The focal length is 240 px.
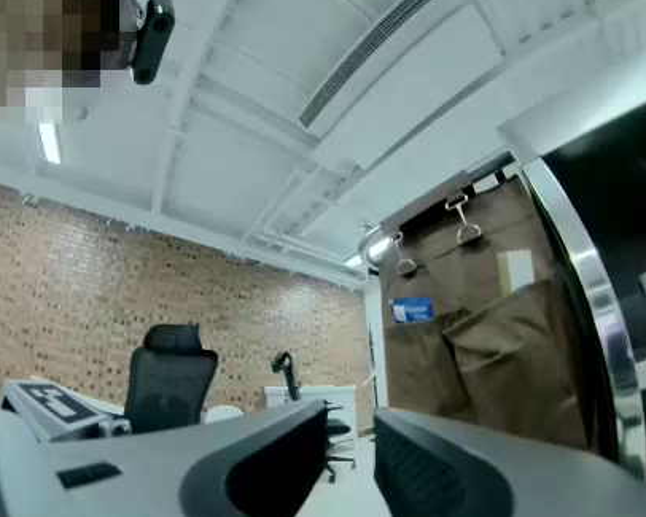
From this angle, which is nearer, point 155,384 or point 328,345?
point 155,384

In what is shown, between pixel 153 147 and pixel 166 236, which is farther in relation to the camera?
pixel 166 236

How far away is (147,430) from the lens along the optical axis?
89.0 centimetres

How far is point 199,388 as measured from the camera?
1.08 m

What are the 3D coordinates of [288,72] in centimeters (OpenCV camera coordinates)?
(-28.4, -139.3, 159.5)

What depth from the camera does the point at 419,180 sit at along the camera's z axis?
2.45 metres

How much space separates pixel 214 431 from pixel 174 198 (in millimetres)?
3188

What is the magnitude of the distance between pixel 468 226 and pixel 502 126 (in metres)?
0.14

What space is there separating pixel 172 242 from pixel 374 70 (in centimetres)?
270.1

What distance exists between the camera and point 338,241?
3.38 metres

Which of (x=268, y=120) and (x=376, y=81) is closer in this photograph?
(x=376, y=81)

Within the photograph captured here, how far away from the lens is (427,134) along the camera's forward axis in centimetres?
192.6

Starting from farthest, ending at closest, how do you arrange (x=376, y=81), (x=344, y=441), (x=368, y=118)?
(x=344, y=441)
(x=368, y=118)
(x=376, y=81)

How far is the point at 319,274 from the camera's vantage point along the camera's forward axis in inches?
143.72

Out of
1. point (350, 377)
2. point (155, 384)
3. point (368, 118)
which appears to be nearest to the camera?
point (155, 384)

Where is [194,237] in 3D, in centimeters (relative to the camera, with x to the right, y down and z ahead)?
(-157.6, -27.2, 284.2)

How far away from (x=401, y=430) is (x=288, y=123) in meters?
2.30

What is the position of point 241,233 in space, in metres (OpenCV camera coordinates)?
(-1.089, -0.346, 3.169)

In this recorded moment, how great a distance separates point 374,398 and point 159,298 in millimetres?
3199

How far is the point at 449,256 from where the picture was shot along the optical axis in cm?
29.4

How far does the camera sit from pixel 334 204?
8.670 feet

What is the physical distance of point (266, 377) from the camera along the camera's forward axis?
2.66 m

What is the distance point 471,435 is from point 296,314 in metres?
3.31
